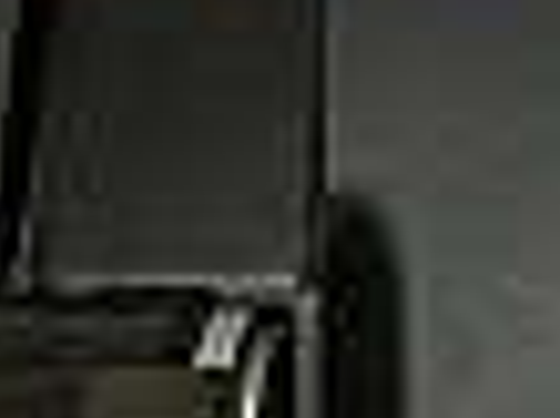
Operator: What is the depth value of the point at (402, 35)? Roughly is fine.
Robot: The distance from the camera to the point at (402, 35) is 18 inches.
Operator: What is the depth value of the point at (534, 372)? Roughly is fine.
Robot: The distance from the camera to the point at (534, 372) is 17 inches.
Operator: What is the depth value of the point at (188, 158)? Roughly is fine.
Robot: The distance from the camera to the point at (188, 158) is 21 inches.
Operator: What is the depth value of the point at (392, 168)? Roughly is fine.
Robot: The distance from the camera to the point at (392, 168) is 18 inches.
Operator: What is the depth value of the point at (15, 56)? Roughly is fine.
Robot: The distance from the camera to the point at (15, 56) is 21 inches.
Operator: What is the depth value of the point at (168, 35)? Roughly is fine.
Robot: The distance from the camera to the point at (168, 35) is 22 inches.
